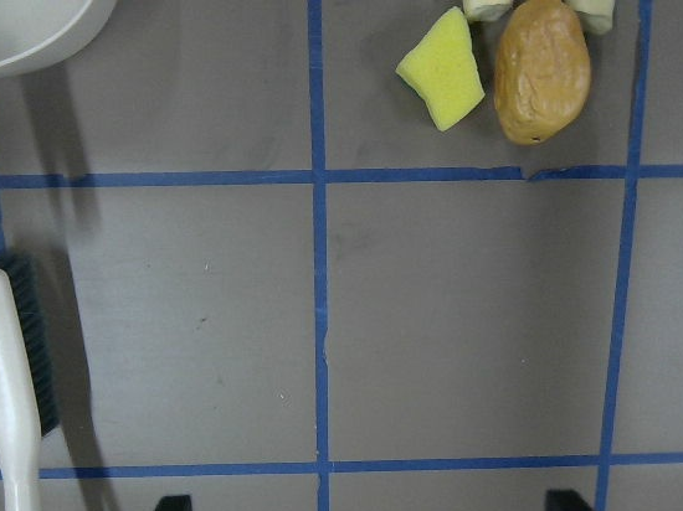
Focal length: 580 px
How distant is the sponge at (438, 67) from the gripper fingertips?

approximately 0.318 metres

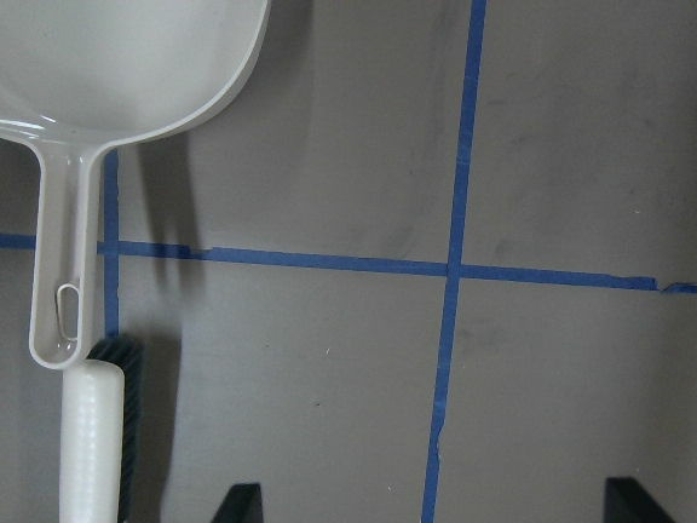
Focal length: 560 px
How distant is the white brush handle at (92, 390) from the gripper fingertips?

approximately 0.268 metres

